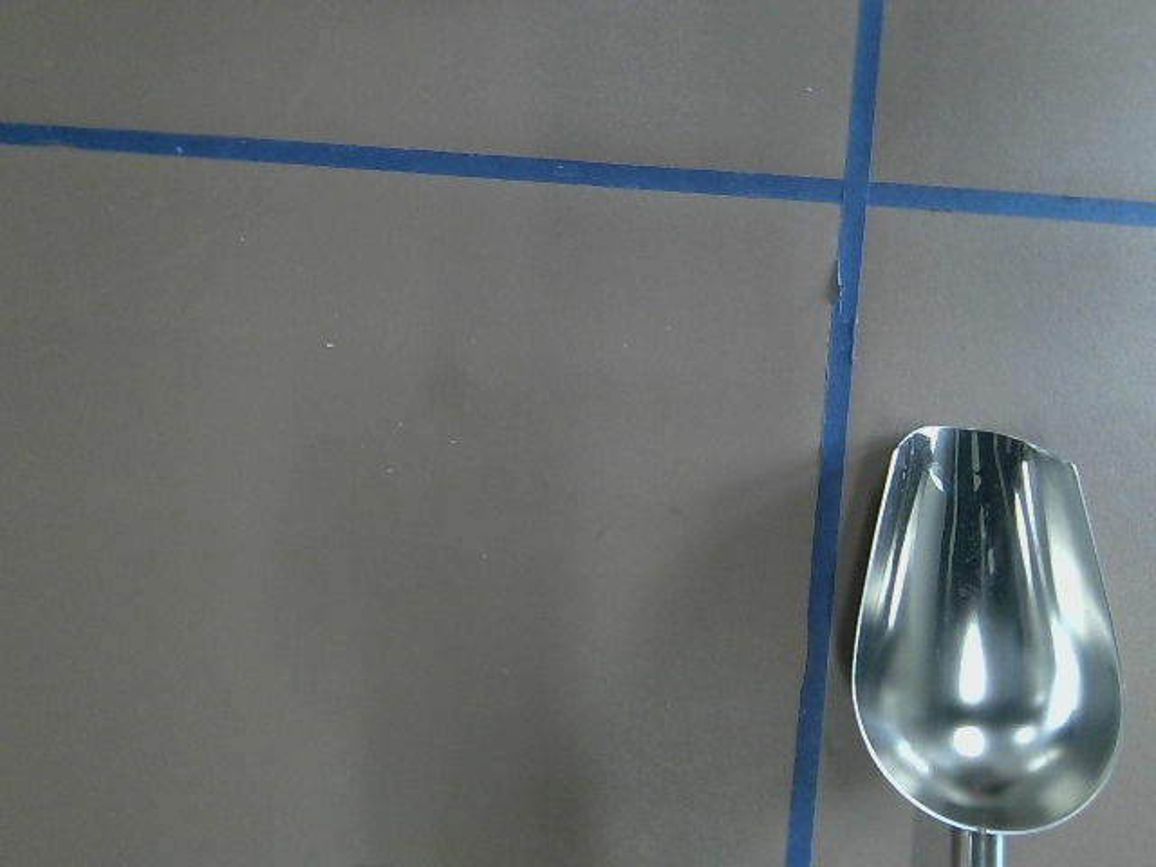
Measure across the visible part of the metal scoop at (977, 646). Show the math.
Physical span ≈ 9.8 cm
Edge pixels: (853, 646), (1117, 646)
Span in pixels = 1117 - 853 = 264 px
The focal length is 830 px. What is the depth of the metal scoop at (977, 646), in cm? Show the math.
Distance from the camera = focal length · physical span / span in pixels = 830 · 9.8 / 264 = 30.8 cm
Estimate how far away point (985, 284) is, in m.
0.344
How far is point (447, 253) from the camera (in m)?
0.354
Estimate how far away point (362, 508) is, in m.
0.354
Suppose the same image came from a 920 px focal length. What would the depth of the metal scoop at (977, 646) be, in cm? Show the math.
Distance from the camera = focal length · physical span / span in pixels = 920 · 9.8 / 264 = 34.2 cm
